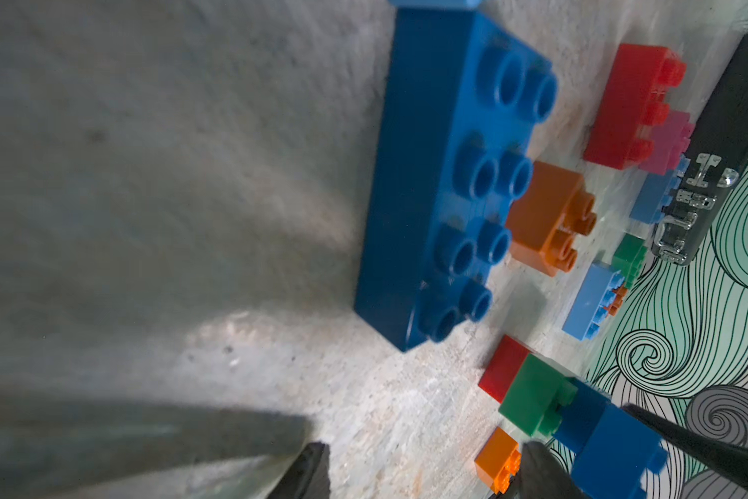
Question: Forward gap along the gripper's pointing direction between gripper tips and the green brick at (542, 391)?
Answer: 56 millimeters.

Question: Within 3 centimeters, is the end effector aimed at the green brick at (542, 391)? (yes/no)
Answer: no

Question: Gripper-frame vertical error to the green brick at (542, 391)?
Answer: Down: 37 millimeters.

